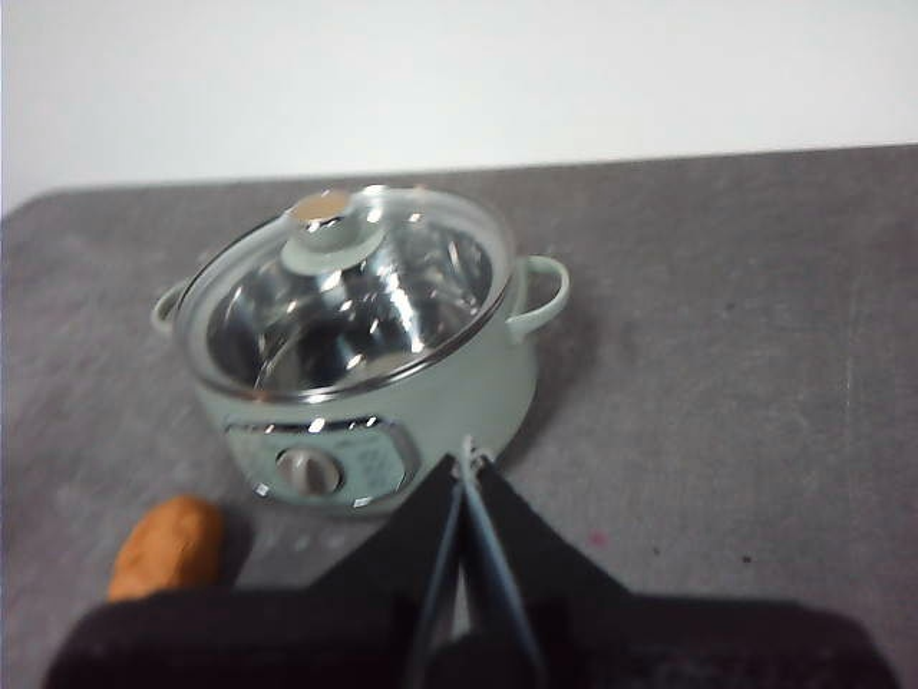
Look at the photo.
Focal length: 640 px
Is a rightward move of the pot at (352, 338) required to bring it in line with the stationary gripper?
(1) No
(2) Yes
Answer: (2)
Which 3D move takes the pot at (352, 338) to the lid at (375, 294), stated as camera left/right, up/down and forward/back distances?
(1) right 2.3 centimeters / up 3.6 centimeters / back 2.0 centimeters
(2) right 2.3 centimeters / down 3.6 centimeters / back 2.0 centimeters
(3) left 2.3 centimeters / down 3.6 centimeters / back 2.0 centimeters
(4) left 2.3 centimeters / up 3.6 centimeters / back 2.0 centimeters
Answer: (1)
